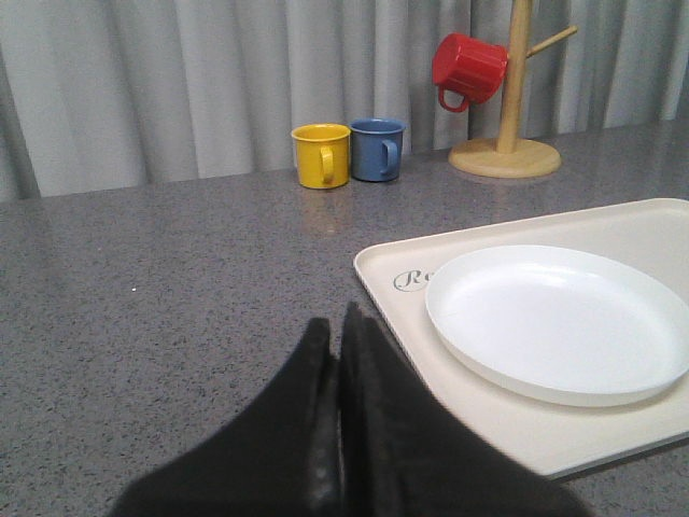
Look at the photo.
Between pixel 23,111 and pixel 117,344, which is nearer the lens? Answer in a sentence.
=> I'd say pixel 117,344.
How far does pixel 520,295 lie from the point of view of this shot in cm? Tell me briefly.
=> 43.9 cm, roughly.
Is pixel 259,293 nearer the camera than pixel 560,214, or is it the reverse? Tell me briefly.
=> pixel 259,293
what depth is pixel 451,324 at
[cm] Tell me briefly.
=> Close to 40.3 cm.
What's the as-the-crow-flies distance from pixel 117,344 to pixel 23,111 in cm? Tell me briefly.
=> Approximately 40.3 cm.
